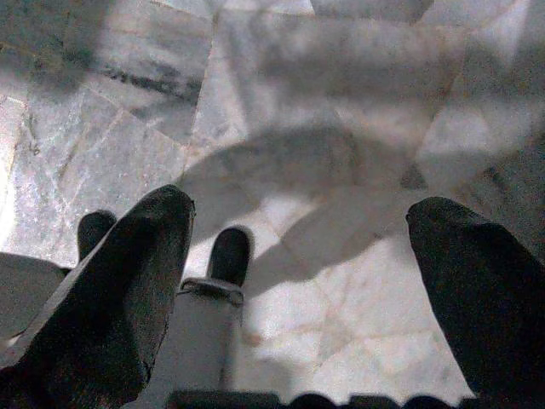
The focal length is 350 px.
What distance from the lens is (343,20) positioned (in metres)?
0.641

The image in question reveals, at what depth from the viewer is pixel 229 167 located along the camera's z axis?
0.635 metres

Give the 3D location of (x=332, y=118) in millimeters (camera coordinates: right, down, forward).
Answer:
(116, -158, 643)

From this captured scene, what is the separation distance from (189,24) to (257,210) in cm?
36.5

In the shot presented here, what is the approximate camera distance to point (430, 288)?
3.62 inches

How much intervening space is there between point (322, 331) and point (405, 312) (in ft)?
0.539

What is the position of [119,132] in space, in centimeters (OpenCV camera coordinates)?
(-27.6, -12.7, 62.5)

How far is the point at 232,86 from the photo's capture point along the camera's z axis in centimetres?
63.4

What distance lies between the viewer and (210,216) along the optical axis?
634 mm

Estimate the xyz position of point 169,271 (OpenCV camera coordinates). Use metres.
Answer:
(-0.025, 0.017, 0.084)

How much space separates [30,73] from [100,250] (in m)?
0.724

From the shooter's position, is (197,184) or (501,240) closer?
(501,240)

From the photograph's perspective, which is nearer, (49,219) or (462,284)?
(462,284)

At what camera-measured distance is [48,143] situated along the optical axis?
0.620 metres

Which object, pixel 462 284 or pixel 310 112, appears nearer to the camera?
pixel 462 284

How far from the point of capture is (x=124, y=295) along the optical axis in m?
0.062

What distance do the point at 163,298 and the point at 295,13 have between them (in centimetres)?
67.6

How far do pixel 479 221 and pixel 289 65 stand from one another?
61.9cm

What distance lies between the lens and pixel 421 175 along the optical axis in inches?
25.73

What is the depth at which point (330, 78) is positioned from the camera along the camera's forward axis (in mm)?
642

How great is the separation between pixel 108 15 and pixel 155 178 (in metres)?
0.310
